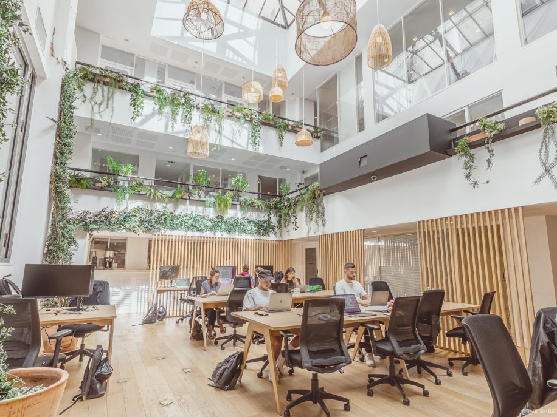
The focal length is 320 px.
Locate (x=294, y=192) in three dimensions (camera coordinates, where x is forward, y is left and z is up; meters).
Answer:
(11.54, -0.57, 0.59)

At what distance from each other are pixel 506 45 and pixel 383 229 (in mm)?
4626

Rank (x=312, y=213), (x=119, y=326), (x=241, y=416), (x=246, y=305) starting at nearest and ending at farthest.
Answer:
1. (x=241, y=416)
2. (x=246, y=305)
3. (x=119, y=326)
4. (x=312, y=213)

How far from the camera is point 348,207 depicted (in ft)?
29.9

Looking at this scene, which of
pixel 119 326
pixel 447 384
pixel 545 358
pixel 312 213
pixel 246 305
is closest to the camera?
pixel 545 358

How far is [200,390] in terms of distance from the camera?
4.13 metres

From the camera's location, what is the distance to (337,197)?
9.63 m

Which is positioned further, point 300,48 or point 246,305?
point 246,305

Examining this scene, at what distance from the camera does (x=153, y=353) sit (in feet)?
19.3

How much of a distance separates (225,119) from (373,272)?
21.6 ft

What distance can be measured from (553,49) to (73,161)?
11.9m

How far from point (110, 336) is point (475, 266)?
21.1ft

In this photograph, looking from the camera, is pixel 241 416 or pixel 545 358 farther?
pixel 241 416

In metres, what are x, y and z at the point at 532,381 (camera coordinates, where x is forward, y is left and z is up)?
(2.12, -1.72, -1.17)

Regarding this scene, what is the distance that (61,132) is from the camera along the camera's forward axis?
6073 millimetres

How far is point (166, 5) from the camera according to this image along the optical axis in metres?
10.5

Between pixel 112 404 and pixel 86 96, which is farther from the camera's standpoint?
pixel 86 96

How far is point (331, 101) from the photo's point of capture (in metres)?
11.7

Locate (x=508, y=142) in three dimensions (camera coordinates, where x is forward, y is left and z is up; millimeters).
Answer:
(5555, -4057, 1172)

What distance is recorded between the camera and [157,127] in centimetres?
948

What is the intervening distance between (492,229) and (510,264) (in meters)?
0.72

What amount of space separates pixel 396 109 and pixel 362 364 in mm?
6431

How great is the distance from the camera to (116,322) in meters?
8.78
